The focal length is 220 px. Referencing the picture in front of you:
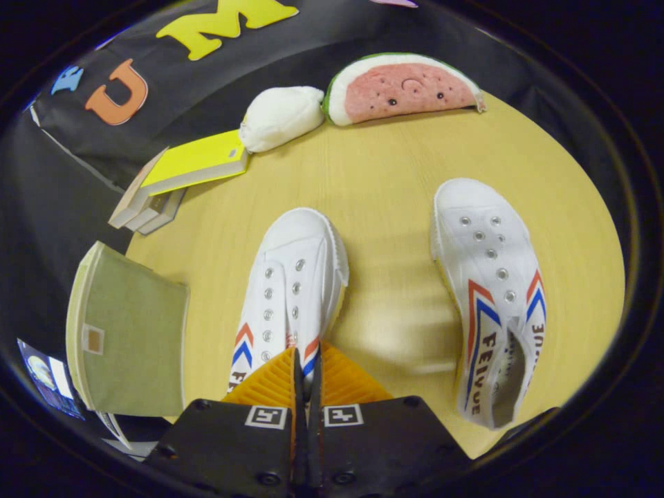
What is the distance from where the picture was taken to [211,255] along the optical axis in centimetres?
31.9

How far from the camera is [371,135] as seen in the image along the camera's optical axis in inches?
12.29

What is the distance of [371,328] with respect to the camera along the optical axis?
18.9 cm

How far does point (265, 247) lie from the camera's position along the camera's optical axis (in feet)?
0.615

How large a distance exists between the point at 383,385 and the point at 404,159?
0.978 feet

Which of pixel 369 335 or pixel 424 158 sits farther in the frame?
pixel 424 158

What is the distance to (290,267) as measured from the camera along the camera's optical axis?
16.1 cm

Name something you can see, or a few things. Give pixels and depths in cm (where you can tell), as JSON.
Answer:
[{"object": "pale wooden table", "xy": [384, 180], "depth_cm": 26.1}, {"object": "yellow cover", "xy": [191, 166], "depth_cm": 38.0}, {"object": "white plush", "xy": [281, 116], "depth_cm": 32.3}, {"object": "olive-green storage box", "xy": [132, 339], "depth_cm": 17.5}, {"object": "watermelon-slice plush", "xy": [402, 86]}]

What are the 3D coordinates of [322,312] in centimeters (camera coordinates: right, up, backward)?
(-0.5, -4.6, -13.5)

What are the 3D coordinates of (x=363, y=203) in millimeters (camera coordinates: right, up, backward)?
(38, 62, -257)

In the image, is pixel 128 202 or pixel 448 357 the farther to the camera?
pixel 128 202

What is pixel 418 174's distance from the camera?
0.809ft

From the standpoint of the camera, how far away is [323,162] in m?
0.320

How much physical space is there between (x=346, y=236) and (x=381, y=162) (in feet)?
0.443

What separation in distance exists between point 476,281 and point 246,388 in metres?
0.165

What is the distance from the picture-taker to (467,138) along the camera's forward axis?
0.242 metres

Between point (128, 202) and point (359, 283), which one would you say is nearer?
point (359, 283)

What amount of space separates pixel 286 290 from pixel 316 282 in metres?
0.026
